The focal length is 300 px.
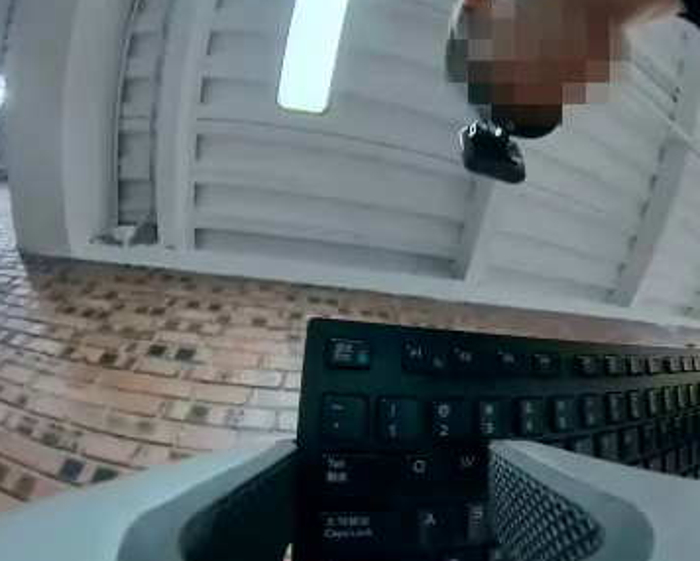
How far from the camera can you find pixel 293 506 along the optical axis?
0.258ft

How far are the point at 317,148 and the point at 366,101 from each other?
1.082ft

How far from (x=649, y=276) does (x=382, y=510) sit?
2.907 metres

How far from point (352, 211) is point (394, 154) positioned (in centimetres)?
36.2

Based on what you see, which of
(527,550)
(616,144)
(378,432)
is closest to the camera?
(527,550)

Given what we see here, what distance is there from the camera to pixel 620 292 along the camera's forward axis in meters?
1.777

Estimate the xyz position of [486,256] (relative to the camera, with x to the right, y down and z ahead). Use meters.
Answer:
(0.733, -0.136, 1.495)

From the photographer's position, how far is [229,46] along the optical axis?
1197 millimetres

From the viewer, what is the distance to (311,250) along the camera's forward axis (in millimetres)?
1624

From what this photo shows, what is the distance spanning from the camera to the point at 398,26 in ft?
3.907

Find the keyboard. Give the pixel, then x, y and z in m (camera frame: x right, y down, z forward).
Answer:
(557, 402), at (0.081, 0.048, 0.094)

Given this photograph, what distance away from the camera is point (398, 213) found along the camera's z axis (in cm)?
157.4

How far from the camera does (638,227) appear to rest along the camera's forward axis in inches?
64.23

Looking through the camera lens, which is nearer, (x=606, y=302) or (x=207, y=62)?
(x=207, y=62)

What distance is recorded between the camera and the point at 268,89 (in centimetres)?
129.6

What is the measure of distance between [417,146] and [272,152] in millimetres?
724

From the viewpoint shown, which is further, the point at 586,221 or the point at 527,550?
the point at 586,221

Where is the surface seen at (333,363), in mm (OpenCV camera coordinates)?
(-6, 28, 98)
